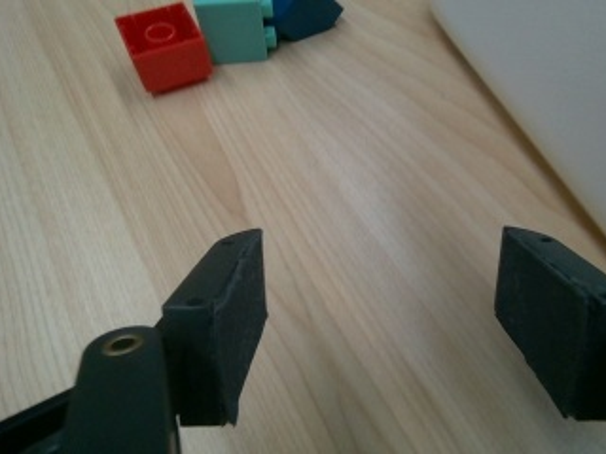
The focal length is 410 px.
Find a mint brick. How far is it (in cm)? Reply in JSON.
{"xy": [233, 29], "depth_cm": 18.8}
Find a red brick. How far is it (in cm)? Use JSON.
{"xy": [163, 46], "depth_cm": 17.9}
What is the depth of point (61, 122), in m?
0.179
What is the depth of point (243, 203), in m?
0.161
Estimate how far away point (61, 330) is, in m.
0.132
